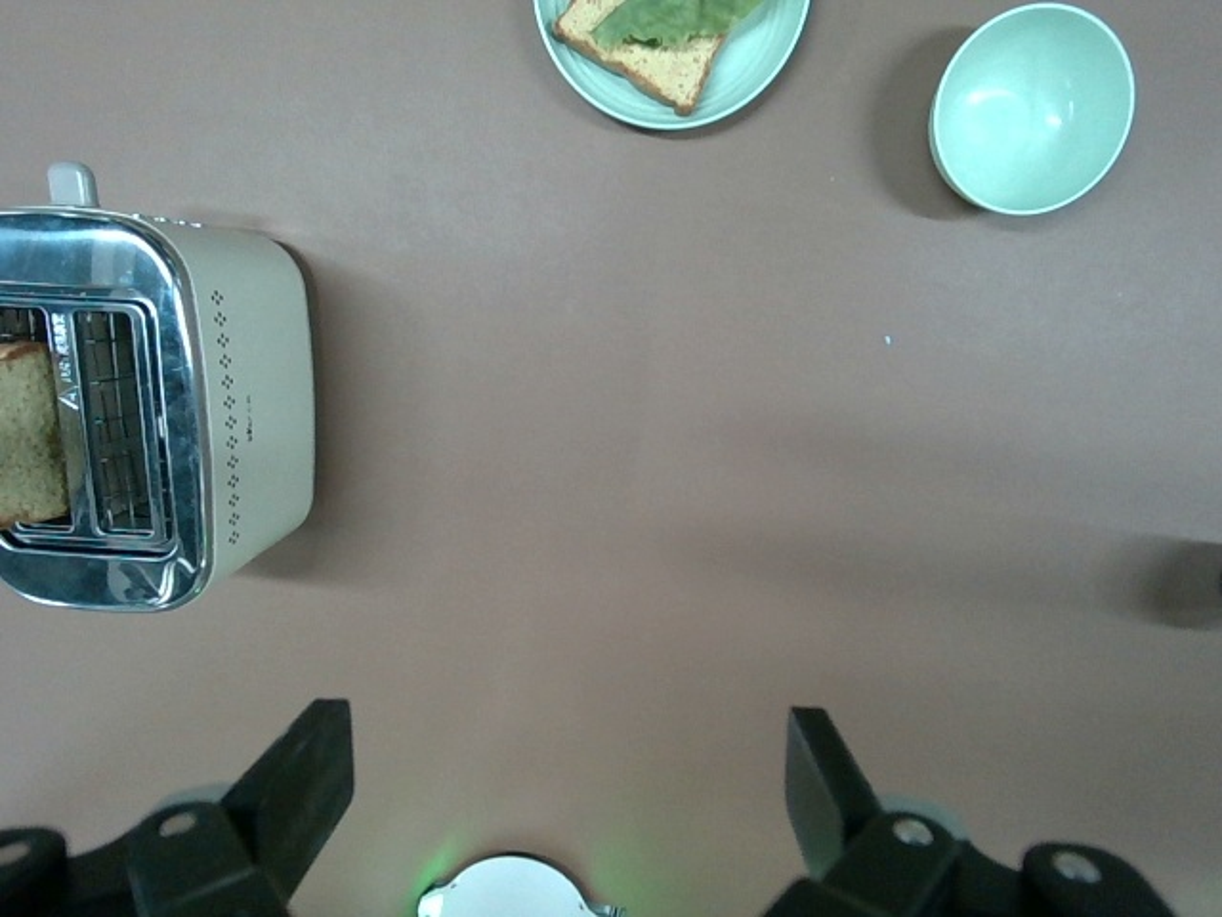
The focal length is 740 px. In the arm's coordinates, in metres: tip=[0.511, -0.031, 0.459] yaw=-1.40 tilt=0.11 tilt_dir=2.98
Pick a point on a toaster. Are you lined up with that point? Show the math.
Toaster: at (172, 323)
Where the gripper would land: (623, 437)
Offset right in the image ≈ -0.260 m
Offset up in the image ≈ 0.100 m
Image right, in the arm's axes = (cos(yaw), sin(yaw)) = (cos(-1.40), sin(-1.40)) = (0.170, -0.985)
Image up, in the arm's axes = (-sin(yaw), cos(yaw)) = (0.985, 0.170)
Move = offset right · image right + offset up · image up = -0.260 · (0.170, -0.985) + 0.100 · (0.985, 0.170) = (0.054, 0.273) m
Goal = tip + move = (0.511, -0.031) + (0.054, 0.273) = (0.565, 0.242) m
Length of the move = √(0.054² + 0.273²) = 0.278 m
Lined up (within 0.02 m)? 0.278 ≥ 0.02, so no
